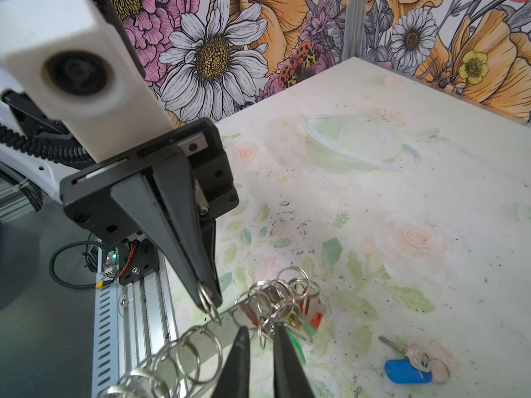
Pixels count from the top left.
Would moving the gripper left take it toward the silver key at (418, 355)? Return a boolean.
false

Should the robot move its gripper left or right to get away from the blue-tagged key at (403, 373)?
left

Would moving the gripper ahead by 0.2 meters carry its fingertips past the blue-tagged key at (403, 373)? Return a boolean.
true

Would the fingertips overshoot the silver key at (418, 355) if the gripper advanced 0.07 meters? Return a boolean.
false

